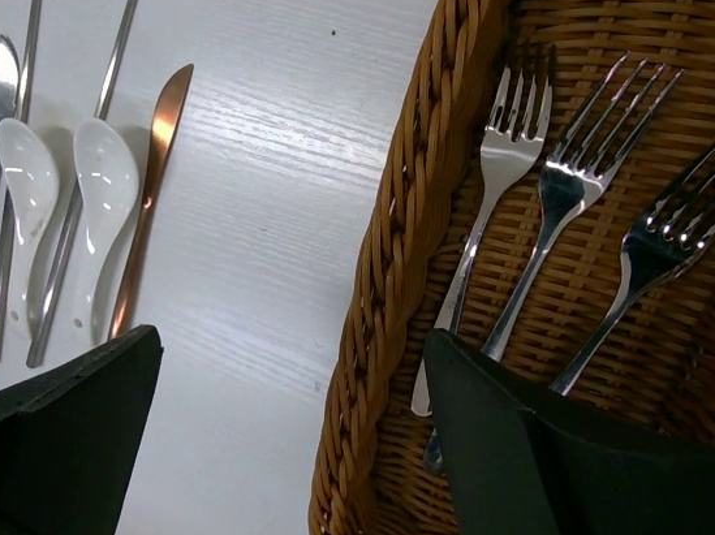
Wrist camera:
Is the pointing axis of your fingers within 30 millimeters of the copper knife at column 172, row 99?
no

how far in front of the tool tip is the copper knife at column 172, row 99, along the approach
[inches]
6.1 inches or so.

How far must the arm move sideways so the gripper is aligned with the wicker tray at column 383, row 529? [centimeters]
Best guess: 4.0 centimeters to the right.

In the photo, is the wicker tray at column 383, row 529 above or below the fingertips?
The wicker tray at column 383, row 529 appears below the fingertips in the photo.

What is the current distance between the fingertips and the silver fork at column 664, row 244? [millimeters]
About 156 millimeters.

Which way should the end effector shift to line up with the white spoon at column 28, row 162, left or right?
Left for the white spoon at column 28, row 162.

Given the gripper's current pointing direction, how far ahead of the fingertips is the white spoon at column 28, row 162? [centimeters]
Estimated 14.4 centimeters.

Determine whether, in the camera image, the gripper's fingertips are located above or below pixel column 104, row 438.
The gripper's fingertips appear above pixel column 104, row 438 in the camera image.

